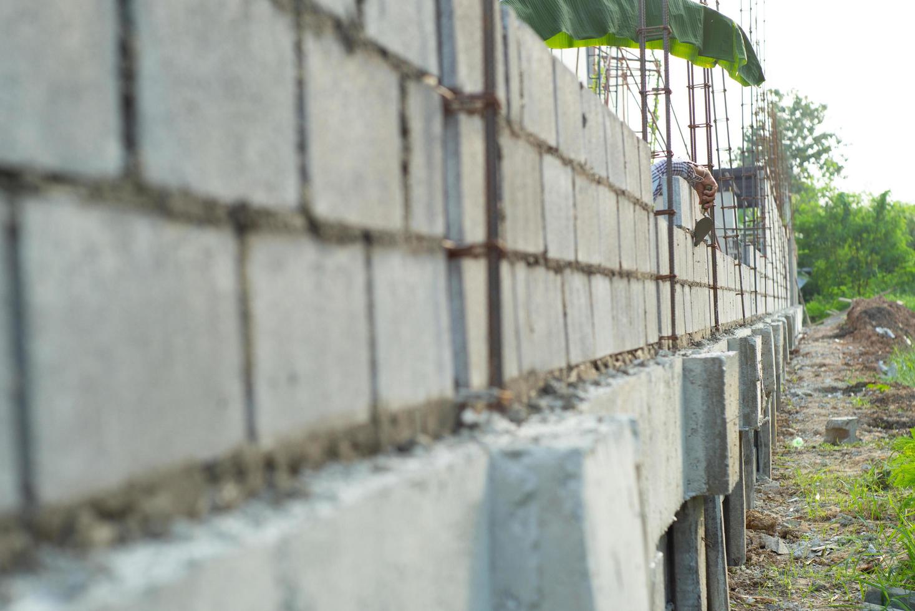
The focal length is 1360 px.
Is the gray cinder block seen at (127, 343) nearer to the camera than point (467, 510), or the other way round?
the gray cinder block seen at (127, 343)
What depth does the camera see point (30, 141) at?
about 94.6 centimetres
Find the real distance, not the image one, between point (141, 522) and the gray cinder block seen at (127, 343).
about 13.0 centimetres
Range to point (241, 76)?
about 102.6 centimetres
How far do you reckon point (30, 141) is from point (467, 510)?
about 45.2 centimetres
